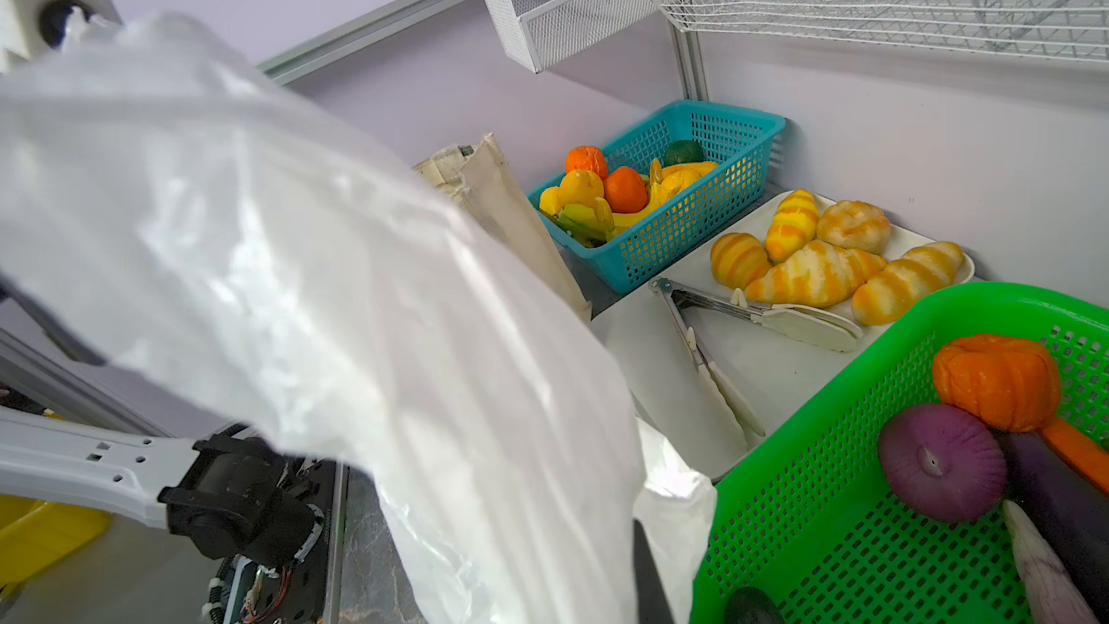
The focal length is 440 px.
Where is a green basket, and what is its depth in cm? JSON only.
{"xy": [897, 591], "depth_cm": 30.4}
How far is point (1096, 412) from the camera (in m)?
0.31
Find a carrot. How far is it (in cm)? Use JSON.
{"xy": [1102, 468], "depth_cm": 29.0}
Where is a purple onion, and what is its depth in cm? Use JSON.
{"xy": [941, 454], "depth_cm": 30.0}
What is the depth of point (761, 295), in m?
0.51
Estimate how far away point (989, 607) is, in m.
0.28
